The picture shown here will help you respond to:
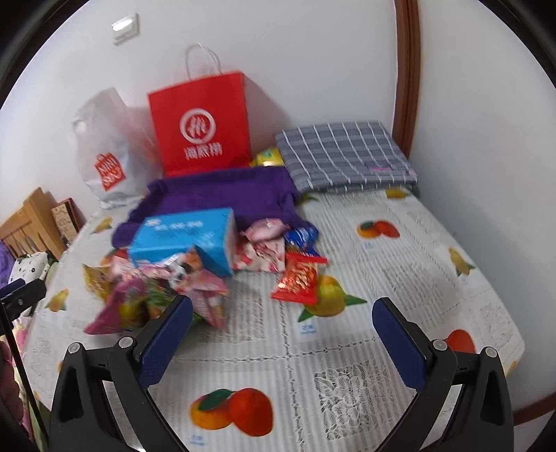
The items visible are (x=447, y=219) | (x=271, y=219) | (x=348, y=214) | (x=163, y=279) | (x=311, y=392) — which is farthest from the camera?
(x=447, y=219)

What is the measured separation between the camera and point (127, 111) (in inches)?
14.61

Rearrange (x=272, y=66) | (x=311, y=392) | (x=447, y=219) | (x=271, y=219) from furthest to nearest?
(x=447, y=219) → (x=272, y=66) → (x=271, y=219) → (x=311, y=392)

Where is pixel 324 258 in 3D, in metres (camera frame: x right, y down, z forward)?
(0.055, 0.029, 0.280)

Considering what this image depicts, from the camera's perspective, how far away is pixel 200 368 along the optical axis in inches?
7.20

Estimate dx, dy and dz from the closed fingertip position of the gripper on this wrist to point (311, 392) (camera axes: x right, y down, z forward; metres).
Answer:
(0.027, 0.113, 0.036)

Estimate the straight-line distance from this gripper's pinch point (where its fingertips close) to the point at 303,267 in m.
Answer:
0.139

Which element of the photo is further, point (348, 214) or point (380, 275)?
point (348, 214)

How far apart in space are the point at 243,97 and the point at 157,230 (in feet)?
1.115

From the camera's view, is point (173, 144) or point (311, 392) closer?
point (311, 392)

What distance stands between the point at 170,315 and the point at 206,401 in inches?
5.80

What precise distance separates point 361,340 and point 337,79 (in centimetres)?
61.2

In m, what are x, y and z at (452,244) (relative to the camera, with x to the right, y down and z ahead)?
(0.307, 0.015, 0.299)

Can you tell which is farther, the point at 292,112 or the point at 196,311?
the point at 292,112

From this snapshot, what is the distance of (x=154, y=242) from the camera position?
257 mm

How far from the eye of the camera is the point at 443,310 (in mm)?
210

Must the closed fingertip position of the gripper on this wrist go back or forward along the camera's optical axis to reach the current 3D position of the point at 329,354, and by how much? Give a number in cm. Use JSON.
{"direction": "forward", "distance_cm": 6.5}

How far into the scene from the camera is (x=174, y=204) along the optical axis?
442mm

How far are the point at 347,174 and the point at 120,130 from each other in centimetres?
54.8

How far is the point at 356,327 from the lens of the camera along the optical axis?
21.6cm

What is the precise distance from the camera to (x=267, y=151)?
1.725 feet

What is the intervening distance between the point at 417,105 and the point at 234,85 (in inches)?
20.42

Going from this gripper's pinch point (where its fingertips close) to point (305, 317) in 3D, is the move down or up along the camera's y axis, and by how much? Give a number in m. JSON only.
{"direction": "down", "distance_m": 0.056}

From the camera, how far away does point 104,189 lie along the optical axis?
16.72 inches

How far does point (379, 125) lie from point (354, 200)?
319 mm

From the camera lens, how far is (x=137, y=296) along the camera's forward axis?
18.7cm

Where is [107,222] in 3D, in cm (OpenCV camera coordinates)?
(-45.3, -3.8, 41.9)
